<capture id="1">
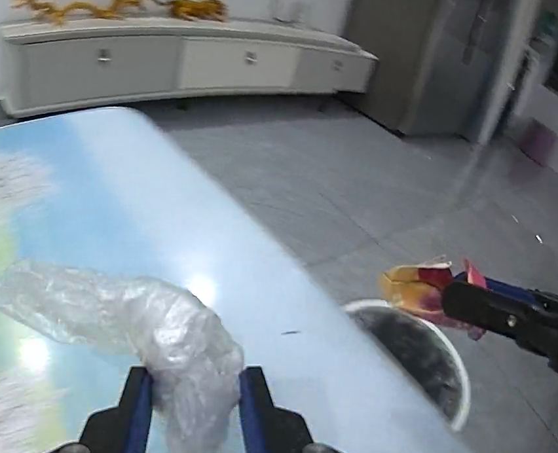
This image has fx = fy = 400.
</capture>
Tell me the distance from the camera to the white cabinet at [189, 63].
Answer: 144.3 cm
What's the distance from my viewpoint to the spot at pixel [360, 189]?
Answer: 151.8 cm
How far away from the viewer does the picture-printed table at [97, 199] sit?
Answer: 31.2 cm
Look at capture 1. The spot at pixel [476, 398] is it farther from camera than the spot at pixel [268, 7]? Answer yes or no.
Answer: No
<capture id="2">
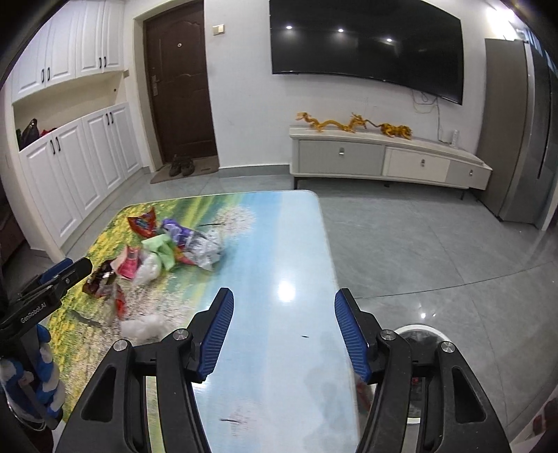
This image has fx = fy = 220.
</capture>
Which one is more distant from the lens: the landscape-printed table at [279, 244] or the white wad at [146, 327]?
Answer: The landscape-printed table
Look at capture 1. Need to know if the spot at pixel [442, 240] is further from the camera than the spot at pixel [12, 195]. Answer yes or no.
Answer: Yes
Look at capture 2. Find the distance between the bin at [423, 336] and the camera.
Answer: 39.9 cm
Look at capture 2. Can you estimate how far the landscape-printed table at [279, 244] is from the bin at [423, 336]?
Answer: 41.5 cm
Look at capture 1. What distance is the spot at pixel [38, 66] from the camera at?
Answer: 105.2 cm
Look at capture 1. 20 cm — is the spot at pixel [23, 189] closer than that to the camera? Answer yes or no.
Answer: No
